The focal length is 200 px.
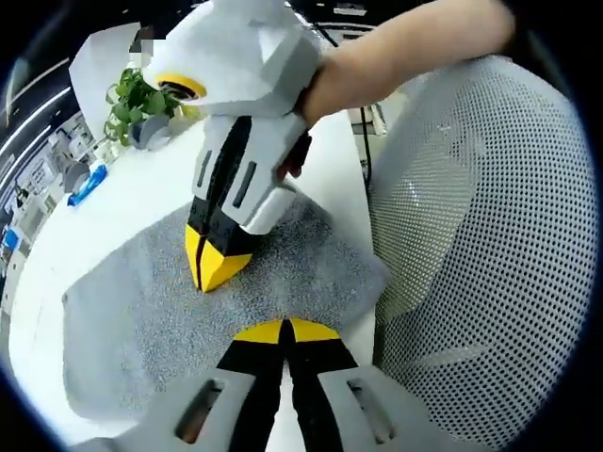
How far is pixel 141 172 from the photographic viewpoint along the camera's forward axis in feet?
1.039

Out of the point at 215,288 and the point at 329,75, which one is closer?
the point at 329,75

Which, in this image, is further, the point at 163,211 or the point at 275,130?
the point at 163,211

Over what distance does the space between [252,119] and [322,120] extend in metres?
0.316

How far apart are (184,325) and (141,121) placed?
585mm

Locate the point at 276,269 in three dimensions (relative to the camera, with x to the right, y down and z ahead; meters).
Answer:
(-0.013, 0.030, 0.145)

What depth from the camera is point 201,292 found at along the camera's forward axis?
135mm

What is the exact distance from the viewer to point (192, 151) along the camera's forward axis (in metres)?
0.328

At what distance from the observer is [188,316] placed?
12.3cm

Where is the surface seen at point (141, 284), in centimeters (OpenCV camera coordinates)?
(-13.9, 5.1, 13.7)

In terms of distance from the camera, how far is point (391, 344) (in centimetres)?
11.2

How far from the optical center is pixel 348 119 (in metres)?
0.356

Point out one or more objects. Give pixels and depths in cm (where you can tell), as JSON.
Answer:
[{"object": "grey towel", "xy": [226, 301], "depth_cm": 13.1}, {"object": "potted green plant", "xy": [137, 99]}, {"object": "white table", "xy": [141, 188], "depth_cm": 27.1}]

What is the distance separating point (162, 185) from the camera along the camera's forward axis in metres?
0.265

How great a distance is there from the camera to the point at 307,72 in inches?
2.86

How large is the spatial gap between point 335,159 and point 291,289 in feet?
0.621

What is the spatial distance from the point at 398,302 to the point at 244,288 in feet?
0.374

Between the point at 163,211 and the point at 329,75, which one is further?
the point at 163,211
